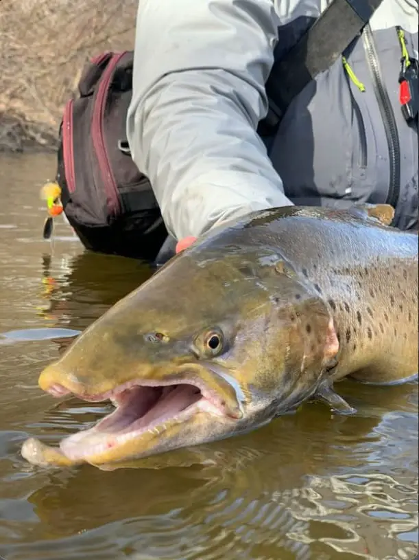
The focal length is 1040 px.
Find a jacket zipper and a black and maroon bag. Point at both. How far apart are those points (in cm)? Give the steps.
Jacket zipper: at (386, 117), depth ≈ 144.8 cm
Black and maroon bag: at (105, 166), depth ≈ 157.3 cm
Difference across the image ≈ 40.7 cm
Depth difference = 157.3 - 144.8 = 12.5 cm
Straight-line distance = √(difference across the image² + depth difference²) = √(40.7² + 12.5²) = 42.6 cm
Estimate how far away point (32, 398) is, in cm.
95.4
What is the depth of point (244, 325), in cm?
83.0
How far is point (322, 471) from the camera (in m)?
0.815
